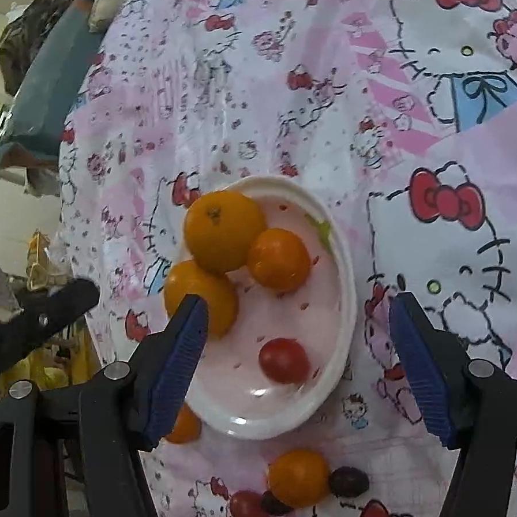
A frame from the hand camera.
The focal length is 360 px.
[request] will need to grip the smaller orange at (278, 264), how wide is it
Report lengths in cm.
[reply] Approx. 4.3cm
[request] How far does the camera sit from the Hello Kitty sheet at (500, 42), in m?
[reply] Approx. 0.181m
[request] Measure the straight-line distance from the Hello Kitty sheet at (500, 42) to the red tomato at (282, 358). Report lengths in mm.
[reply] Approx. 244mm
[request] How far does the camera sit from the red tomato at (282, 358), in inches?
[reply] Approx. 8.3in
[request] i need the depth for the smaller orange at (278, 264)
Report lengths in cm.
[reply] Approx. 22.8cm
